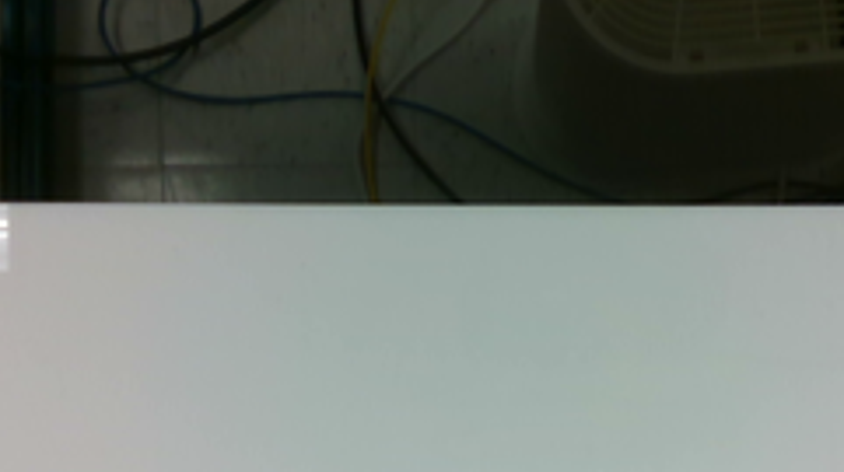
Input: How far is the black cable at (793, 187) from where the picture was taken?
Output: About 127.5 cm.
